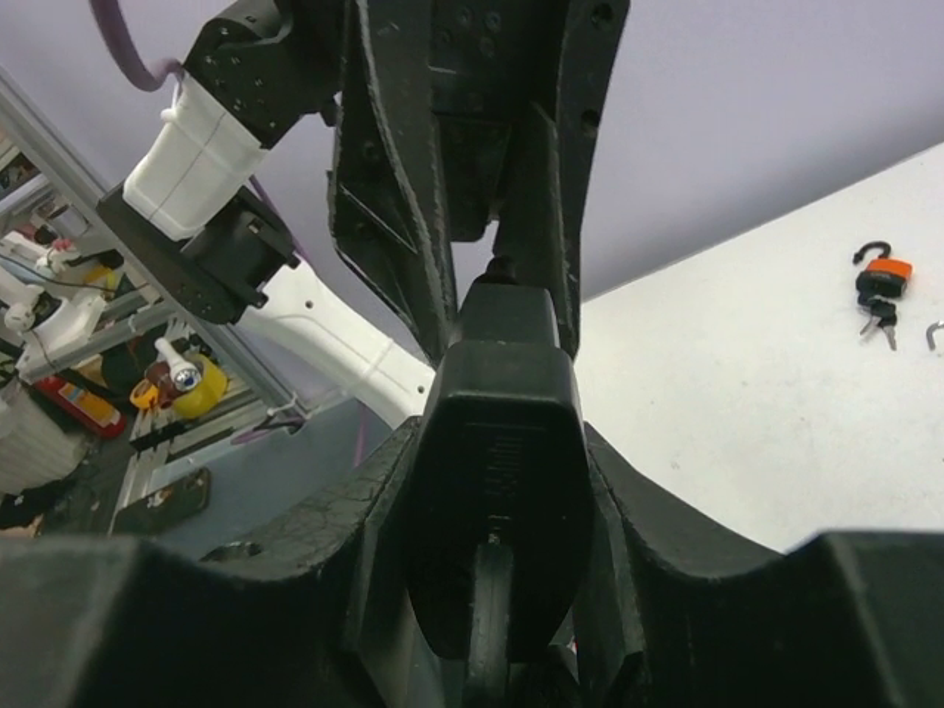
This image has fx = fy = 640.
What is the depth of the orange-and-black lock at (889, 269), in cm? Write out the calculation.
Actual size ≈ 5.2 cm
Edge pixels: (860, 273), (911, 267)
Apparent size = √((911 - 860)² + (273 - 267)²) = 51 px
Depth = focal length · actual size / apparent size = 640 · 5.2 / 51 = 65.3 cm
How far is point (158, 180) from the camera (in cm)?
42.3
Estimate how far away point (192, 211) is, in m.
0.44
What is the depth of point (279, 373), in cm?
86.1
